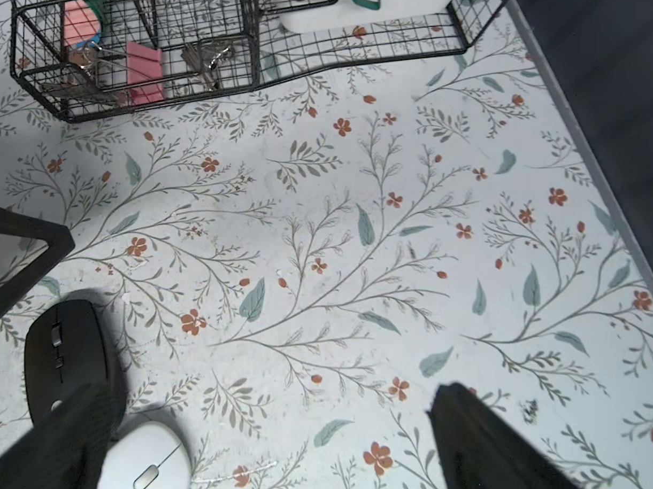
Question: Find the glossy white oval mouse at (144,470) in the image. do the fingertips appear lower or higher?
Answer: higher

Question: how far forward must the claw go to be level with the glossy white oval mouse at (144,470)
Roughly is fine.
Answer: 3 inches

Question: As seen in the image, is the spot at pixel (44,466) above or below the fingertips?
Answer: below

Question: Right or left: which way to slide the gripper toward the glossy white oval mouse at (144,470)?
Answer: left

